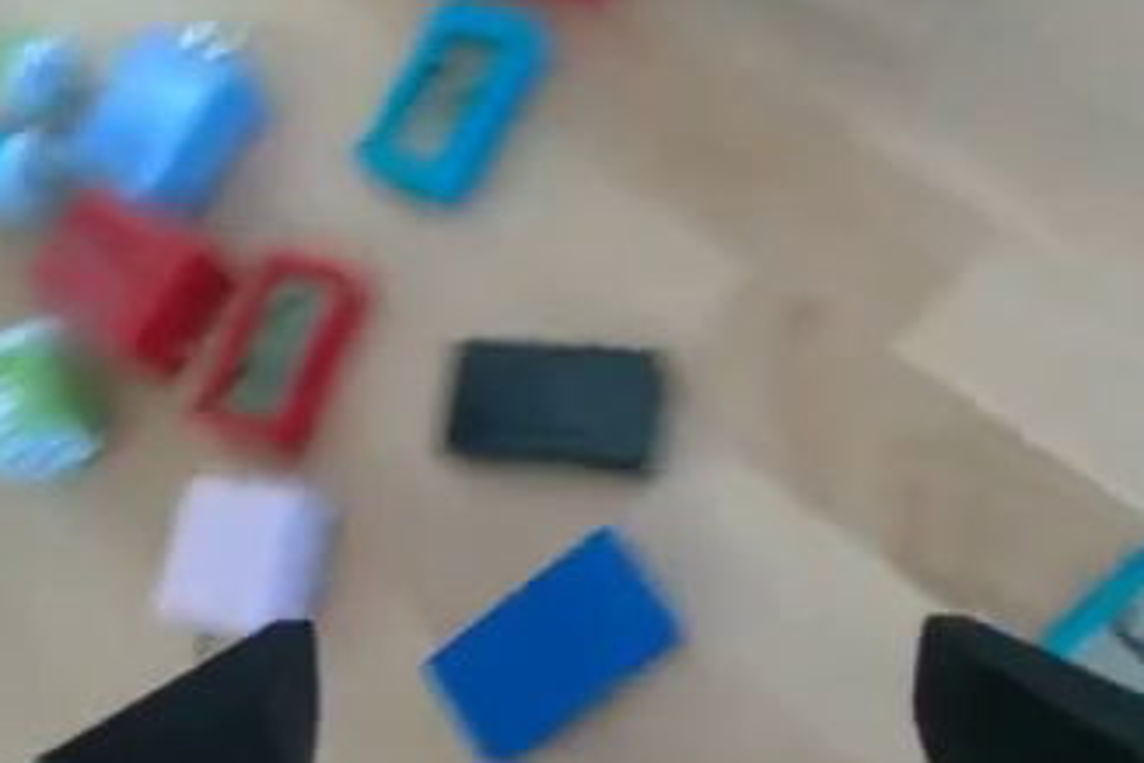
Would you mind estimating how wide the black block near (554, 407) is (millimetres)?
Probably around 36 mm.
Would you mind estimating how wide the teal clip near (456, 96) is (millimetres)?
Probably around 40 mm.
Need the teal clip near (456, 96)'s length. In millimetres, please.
Approximately 70 mm.
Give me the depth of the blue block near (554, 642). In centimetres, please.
It's roughly 30.4 cm from the lens.
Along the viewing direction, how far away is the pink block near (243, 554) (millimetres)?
About 328 mm from the camera.
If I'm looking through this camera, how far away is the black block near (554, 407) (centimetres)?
32.2 cm from the camera.
